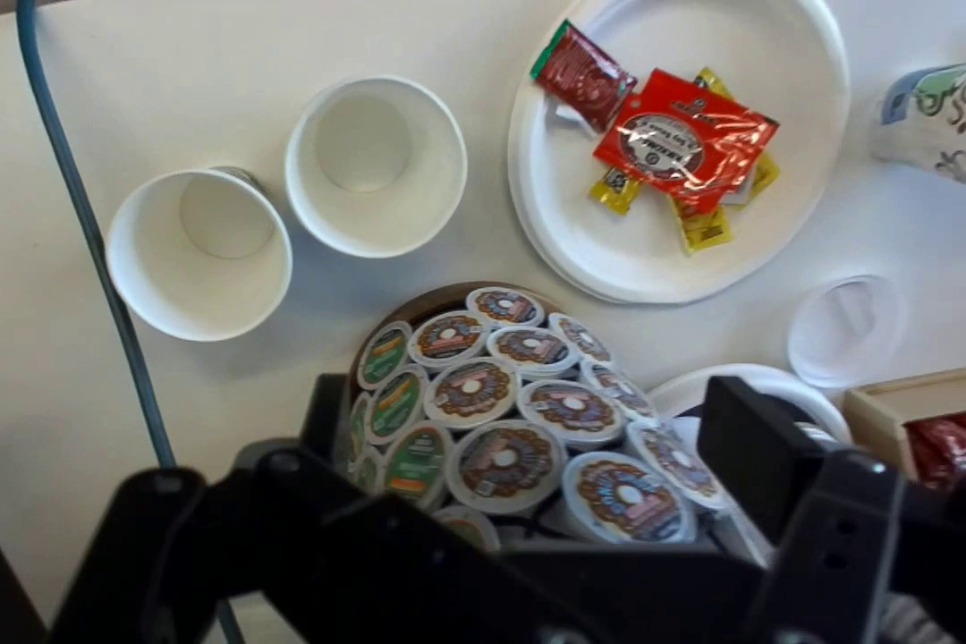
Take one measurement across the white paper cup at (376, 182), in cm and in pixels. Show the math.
Physical size ≈ 8.7 cm
Opposite edges: (376, 77), (376, 258)
Size in pixels = 258 - 77 = 181 px
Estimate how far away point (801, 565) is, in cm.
8.3
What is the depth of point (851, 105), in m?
0.449
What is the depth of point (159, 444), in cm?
47.9
